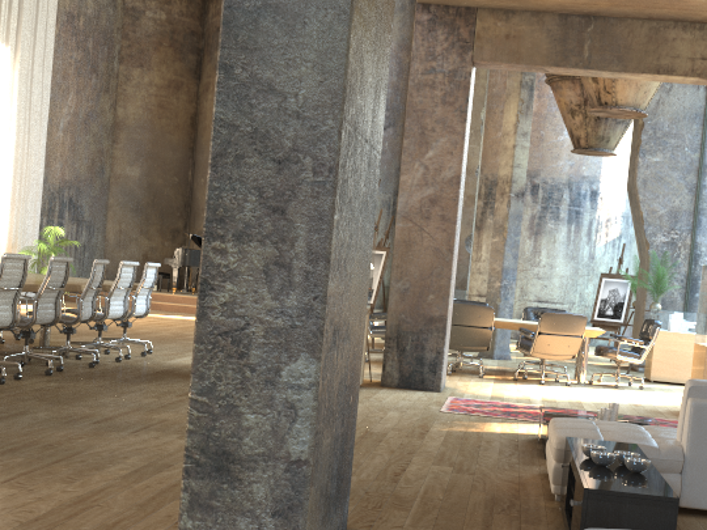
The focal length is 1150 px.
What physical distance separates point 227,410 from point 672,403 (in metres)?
9.58

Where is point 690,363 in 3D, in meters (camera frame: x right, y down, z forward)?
(4.60, 1.34, 15.46)

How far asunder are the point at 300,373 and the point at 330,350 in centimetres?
22

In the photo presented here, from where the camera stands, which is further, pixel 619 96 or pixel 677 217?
pixel 677 217

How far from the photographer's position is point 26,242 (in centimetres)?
2176

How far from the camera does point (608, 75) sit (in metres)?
11.5

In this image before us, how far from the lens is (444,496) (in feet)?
19.5

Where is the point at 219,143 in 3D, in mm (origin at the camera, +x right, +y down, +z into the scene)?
(-453, -409, 3957)

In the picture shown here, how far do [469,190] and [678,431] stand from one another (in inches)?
490

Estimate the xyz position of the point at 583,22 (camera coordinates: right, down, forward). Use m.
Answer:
(2.26, -2.37, 11.38)

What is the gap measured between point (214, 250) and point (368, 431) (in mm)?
4458

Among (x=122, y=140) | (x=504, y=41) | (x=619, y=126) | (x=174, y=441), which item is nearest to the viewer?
(x=174, y=441)

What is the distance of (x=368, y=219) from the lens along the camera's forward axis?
4.78 meters

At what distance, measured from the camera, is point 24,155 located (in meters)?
21.3

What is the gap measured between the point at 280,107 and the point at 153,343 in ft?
36.0

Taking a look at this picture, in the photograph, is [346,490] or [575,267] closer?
[346,490]

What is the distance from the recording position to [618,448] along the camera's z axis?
5.68 m

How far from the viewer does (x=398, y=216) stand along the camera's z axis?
11598mm

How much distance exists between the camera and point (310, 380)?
390cm

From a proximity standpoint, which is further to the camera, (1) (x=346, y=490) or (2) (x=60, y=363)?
(2) (x=60, y=363)

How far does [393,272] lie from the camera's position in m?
11.6

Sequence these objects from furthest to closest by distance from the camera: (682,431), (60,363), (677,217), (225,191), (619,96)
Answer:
(677,217) → (619,96) → (60,363) → (682,431) → (225,191)

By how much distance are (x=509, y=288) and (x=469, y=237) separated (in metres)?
1.32
